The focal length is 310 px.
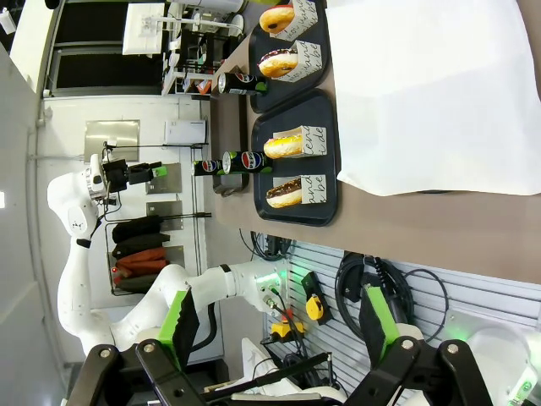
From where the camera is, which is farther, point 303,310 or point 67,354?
point 67,354

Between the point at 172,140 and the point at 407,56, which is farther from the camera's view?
the point at 172,140

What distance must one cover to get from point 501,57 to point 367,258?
20.14 inches

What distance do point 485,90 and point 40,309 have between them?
4907 mm

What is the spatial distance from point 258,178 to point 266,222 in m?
0.12

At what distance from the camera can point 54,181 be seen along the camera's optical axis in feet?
2.24

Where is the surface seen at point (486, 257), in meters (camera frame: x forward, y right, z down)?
(0.300, 0.258, 0.058)

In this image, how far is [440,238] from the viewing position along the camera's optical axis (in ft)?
1.18

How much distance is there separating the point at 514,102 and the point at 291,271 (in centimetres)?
83.8

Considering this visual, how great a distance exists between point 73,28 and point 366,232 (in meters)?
4.87

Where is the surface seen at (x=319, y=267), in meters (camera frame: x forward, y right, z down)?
(0.858, 0.137, 0.168)

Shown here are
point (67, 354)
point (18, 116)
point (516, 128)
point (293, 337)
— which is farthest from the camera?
point (67, 354)

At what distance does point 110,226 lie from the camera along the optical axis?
4.22 m

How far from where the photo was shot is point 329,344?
830mm

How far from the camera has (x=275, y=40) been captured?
0.69 m

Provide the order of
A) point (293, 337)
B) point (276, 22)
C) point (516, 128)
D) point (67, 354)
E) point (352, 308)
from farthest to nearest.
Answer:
point (67, 354) > point (293, 337) > point (352, 308) > point (276, 22) > point (516, 128)

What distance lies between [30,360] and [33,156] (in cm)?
263.7

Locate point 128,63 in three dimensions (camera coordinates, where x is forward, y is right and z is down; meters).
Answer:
(3.787, -2.077, -2.121)

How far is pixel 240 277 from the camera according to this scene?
1.02 meters

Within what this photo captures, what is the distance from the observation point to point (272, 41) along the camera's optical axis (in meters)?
0.70

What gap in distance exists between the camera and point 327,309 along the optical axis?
820 mm

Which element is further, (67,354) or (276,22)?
(67,354)

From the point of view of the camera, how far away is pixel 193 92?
152.20 inches
